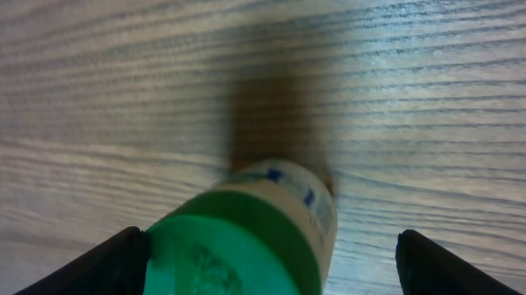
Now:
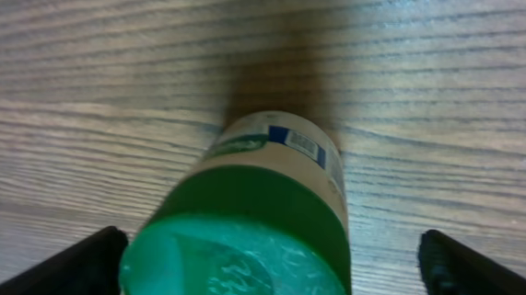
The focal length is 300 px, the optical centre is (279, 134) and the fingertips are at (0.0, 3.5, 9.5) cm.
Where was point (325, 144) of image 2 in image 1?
[316, 186]
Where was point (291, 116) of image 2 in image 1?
[289, 162]
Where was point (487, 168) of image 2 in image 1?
[461, 210]
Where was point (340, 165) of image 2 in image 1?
[330, 205]
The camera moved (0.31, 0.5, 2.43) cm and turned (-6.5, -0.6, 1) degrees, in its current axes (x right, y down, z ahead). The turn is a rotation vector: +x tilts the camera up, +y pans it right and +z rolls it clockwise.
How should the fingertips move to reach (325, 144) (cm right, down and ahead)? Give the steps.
Match in image 1: (316, 186)
Lens distortion: small
Without the rotation = (316, 186) rotated by (6.5, 0.6, -1) degrees = (319, 151)
Shift in y = 151 - 144 = 7 px, too small to triangulate
Estimated depth ~ 13.0 cm
Right of the camera = (x - centre x) * depth / focal length = (325 - 279) * 13.0 / 300 = 2.0 cm
Down from the camera = (y - centre y) * depth / focal length = (144 - 134) * 13.0 / 300 = 0.4 cm
From the fingertips = (right, down, depth) - fingertips = (2.0, 0.4, 13.0) - (0.0, 3.5, 9.5) = (2.0, -3.1, 3.5) cm
Would closing now pinch that exact spot? no
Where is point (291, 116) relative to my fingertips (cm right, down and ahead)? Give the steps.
Match in image 1: (289, 162)
Lens distortion: small
Without the rotation = (289, 162) rotated by (6.5, 0.6, -1) degrees = (292, 128)
Shift in y = 128 - 116 = 12 px
Pixels from centre = 128 - 134 = -6 px
Depth = (focal length * move down - pixels from centre * move ahead) / shift = (300 * 0.5 - (-6) * 2.43) / 12 = (150 - (-14.58)) / 12 = 164.58 / 12 = 13.7 cm
Right of the camera = (x - centre x) * depth / focal length = (291 - 279) * 13.7 / 300 = 0.5 cm
Down from the camera = (y - centre y) * depth / focal length = (116 - 134) * 13.7 / 300 = -0.8 cm
From the fingertips = (right, down, depth) - fingertips = (0.5, -0.8, 13.7) - (0.0, 3.5, 9.5) = (0.5, -4.3, 4.2) cm
Would closing now pinch that exact spot? no
